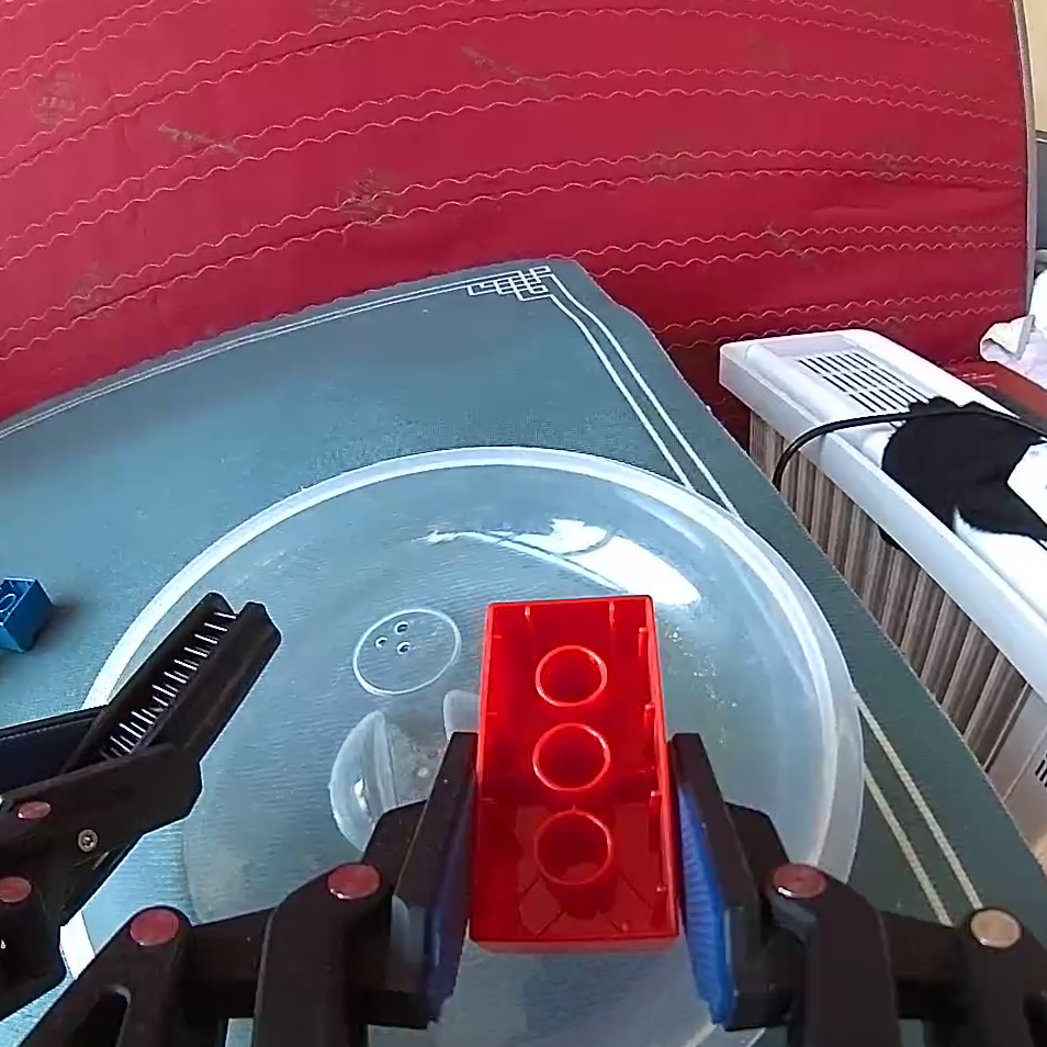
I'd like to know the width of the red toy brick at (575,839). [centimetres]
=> About 3.2 centimetres
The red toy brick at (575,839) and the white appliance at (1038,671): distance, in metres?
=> About 0.353 metres
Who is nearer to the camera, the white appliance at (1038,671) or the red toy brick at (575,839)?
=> The red toy brick
